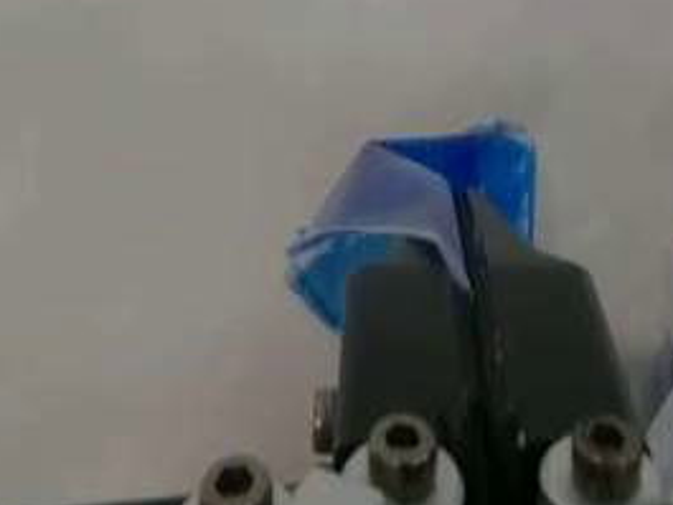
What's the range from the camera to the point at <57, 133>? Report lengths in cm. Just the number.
39.2
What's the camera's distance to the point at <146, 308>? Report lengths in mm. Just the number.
453
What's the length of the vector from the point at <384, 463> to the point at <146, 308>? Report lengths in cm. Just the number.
38.0
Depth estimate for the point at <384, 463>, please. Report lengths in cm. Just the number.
8.8
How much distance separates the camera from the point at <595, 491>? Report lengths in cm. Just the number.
8.7
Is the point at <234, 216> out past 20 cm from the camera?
yes
